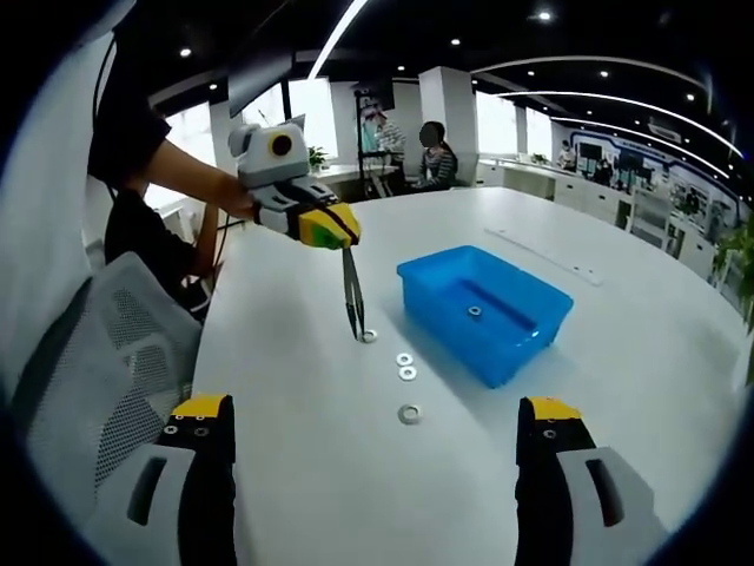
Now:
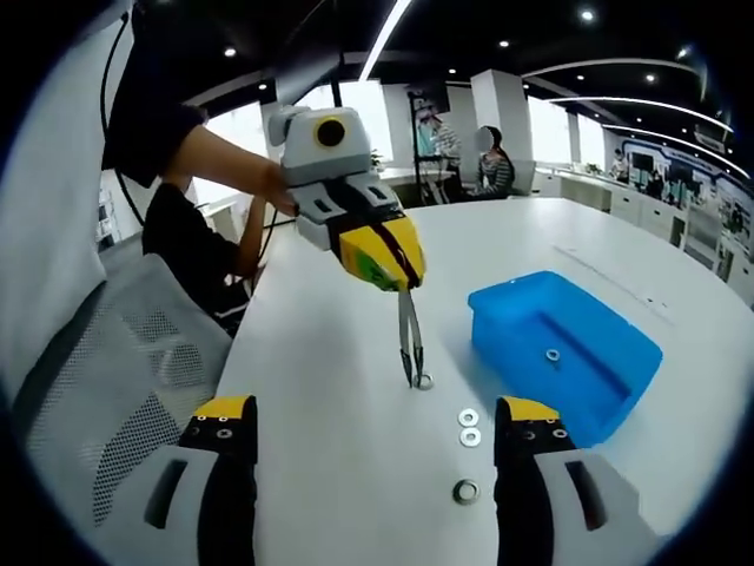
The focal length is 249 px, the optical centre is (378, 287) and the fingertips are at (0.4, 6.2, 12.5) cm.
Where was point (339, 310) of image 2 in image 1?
[291, 295]
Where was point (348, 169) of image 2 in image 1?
[293, 173]
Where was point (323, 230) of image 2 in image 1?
[283, 217]
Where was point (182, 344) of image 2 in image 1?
[161, 335]
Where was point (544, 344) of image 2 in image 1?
[467, 303]
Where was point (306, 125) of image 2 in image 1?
[263, 139]
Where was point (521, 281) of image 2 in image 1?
[444, 254]
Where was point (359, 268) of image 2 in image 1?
[314, 238]
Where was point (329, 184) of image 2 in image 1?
[279, 185]
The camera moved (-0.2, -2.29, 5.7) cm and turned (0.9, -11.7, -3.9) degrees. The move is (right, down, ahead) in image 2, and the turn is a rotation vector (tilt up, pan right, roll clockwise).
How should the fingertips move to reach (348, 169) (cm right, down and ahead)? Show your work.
Same point in image 1: (293, 173)
Lens distortion: too large to triangulate
Estimated depth ≈ 19.8 cm
Right of the camera ≈ -2.7 cm
Down from the camera ≈ -10.3 cm
From the fingertips = (right, down, depth) - fingertips = (-2.7, -10.3, 19.8) - (0.4, 6.2, 12.5) = (-3.1, -16.5, 7.3) cm
Would closing now pinch that exact spot? no
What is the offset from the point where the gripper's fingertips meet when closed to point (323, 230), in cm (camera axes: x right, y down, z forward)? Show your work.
Same point in image 1: (283, 217)
Lens distortion: too large to triangulate
Estimated depth ≈ 15.7 cm
Right of the camera ≈ -3.6 cm
Down from the camera ≈ -3.7 cm
From the fingertips = (right, down, depth) - fingertips = (-3.6, -3.7, 15.7) - (0.4, 6.2, 12.5) = (-4.0, -9.9, 3.2) cm
Would closing now pinch that exact spot? no
